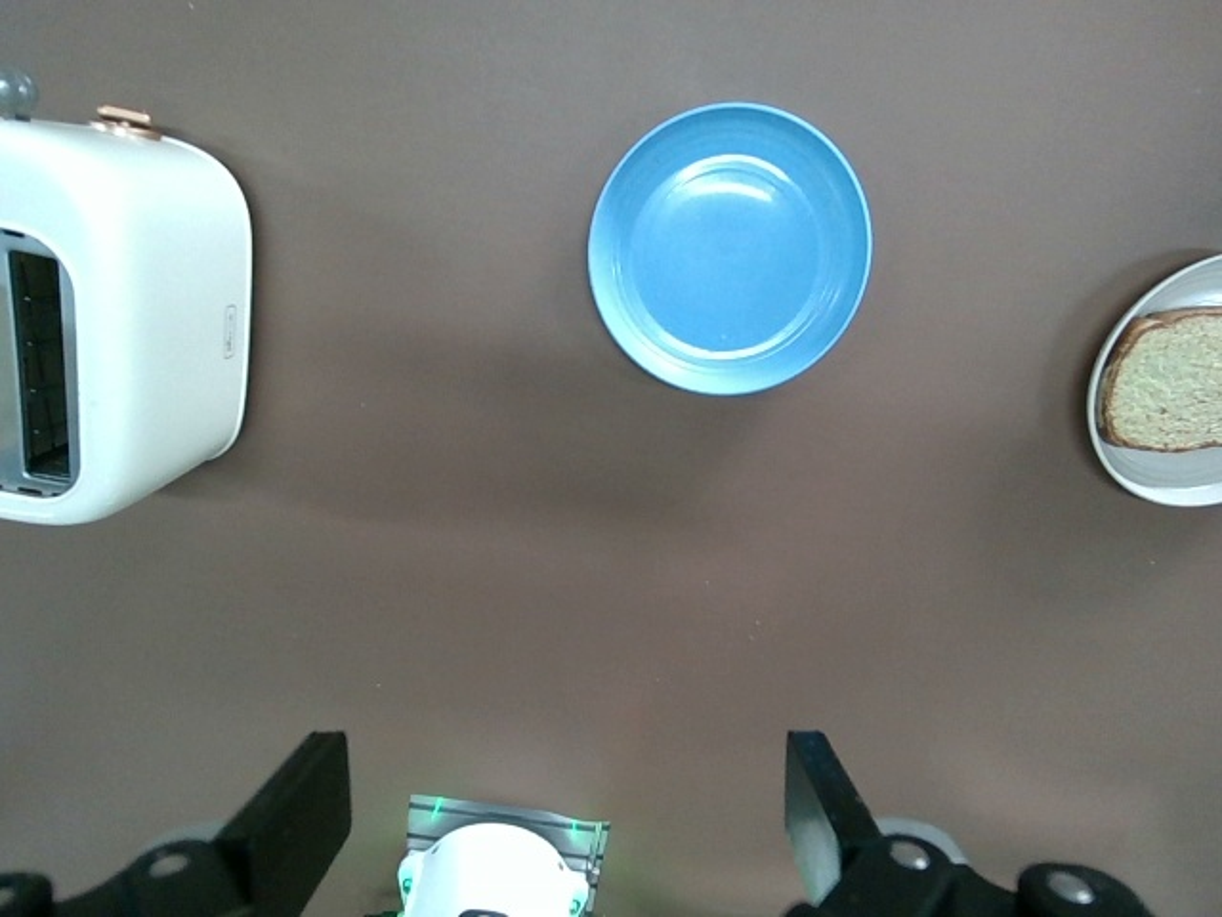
the blue plate at (730,251) width - 200 millimeters.
more remote of the blue plate at (730,251) and the toaster - The blue plate.
